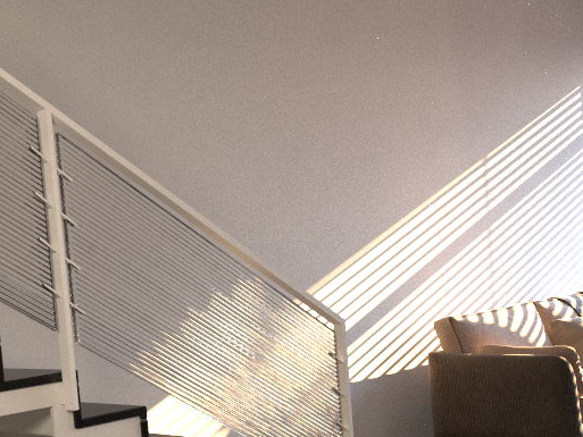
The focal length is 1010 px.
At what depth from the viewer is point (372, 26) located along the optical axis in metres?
6.38

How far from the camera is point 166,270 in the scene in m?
3.62

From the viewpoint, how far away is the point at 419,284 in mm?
6561

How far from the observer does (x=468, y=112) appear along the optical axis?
7.16 metres

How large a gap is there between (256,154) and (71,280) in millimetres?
2307

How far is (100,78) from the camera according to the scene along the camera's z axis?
15.4ft

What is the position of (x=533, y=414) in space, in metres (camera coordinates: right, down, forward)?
(1.35, 1.11, 5.73)

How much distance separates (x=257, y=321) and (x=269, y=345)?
12 centimetres

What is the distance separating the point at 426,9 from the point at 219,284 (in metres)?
3.59

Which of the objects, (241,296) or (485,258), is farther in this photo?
(485,258)

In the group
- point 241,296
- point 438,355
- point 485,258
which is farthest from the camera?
point 485,258

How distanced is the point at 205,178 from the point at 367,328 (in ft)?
5.12

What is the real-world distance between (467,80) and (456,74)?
14 centimetres

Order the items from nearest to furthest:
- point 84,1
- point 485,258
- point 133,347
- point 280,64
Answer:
point 133,347 → point 84,1 → point 280,64 → point 485,258

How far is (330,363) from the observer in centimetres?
429

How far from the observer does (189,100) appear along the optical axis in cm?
513

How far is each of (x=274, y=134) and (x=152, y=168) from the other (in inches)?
36.8

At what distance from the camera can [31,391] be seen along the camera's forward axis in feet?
10.5

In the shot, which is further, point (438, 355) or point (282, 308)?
point (438, 355)

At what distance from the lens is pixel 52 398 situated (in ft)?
10.7

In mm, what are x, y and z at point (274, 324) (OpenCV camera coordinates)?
(-67, 423, 4043)

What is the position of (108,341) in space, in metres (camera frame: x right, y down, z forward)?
(-0.62, 0.42, 3.39)

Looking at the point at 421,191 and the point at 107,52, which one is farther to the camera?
the point at 421,191
